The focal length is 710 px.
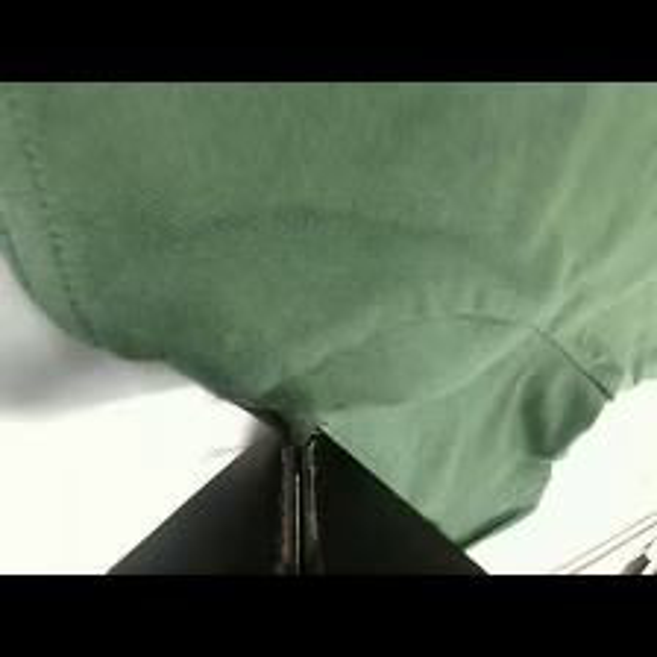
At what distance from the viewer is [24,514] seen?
15.4cm

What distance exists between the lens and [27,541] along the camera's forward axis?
159 millimetres
